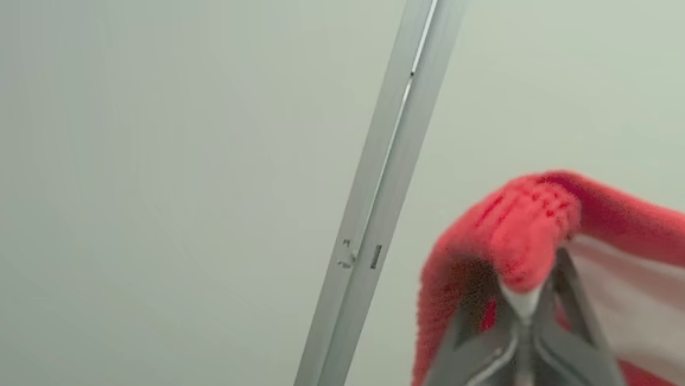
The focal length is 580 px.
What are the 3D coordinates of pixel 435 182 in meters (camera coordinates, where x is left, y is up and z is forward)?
(-0.129, 0.016, 0.820)

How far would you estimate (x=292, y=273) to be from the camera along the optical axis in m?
0.798

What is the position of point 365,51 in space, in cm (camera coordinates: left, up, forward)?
(-3.1, 17.8, 76.0)

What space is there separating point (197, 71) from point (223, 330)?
0.319 meters

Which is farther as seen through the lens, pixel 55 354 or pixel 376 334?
pixel 376 334

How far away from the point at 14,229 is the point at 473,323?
28.74 inches

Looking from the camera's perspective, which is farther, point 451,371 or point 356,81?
point 356,81

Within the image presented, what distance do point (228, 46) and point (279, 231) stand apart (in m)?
0.226

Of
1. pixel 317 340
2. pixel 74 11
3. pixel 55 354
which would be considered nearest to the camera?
pixel 74 11

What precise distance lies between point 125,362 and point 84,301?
0.294 feet

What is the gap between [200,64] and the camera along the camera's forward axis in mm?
724

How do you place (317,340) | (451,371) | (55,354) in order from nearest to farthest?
(451,371), (55,354), (317,340)

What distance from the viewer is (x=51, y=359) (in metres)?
0.756

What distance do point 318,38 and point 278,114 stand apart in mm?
104

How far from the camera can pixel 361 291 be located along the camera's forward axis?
0.830 m

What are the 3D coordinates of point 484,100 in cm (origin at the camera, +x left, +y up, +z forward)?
(-19.9, 13.3, 81.1)

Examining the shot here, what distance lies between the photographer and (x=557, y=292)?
3.46 inches

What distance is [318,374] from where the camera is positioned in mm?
838

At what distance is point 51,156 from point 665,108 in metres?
0.853

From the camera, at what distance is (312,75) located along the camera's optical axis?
753 millimetres

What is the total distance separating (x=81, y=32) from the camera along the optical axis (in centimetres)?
69.4

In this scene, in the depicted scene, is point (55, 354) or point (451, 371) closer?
point (451, 371)

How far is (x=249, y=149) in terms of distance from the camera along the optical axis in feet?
2.473
